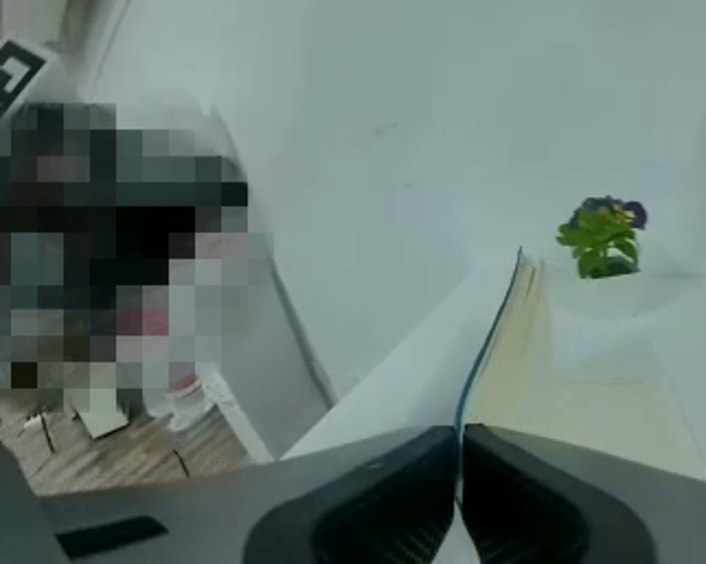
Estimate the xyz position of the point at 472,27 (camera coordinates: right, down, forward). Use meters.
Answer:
(0.166, -0.417, 0.430)

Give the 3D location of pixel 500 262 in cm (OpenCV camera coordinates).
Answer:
(26.7, -3.5, 56.3)

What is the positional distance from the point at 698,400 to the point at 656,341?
103 millimetres

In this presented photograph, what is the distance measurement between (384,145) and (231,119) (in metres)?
0.606

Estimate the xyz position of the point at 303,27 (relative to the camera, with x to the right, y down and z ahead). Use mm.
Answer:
(-149, -570, 671)

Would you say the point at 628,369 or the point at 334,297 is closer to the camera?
the point at 628,369

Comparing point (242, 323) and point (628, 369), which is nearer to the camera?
point (628, 369)

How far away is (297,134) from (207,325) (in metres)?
0.601

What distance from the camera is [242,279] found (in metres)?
1.084

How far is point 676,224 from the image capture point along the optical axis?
0.326 m

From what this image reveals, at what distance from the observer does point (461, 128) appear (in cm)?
51.6

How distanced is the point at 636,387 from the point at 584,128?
375 millimetres

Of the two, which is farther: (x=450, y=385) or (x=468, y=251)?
(x=468, y=251)

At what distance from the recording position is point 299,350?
1.214m

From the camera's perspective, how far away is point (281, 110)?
81.8 cm

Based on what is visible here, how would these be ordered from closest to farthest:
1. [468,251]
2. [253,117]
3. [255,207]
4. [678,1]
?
1. [678,1]
2. [468,251]
3. [253,117]
4. [255,207]

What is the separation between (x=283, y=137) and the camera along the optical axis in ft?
2.778

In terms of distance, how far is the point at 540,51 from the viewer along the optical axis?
375 millimetres

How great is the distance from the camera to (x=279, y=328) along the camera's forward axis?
116.3 centimetres

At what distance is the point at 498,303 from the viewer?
0.476 m

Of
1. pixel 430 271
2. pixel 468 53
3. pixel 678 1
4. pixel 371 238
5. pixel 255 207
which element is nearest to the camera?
pixel 678 1

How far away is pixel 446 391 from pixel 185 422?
198.9 centimetres

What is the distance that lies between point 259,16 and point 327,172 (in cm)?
47.4
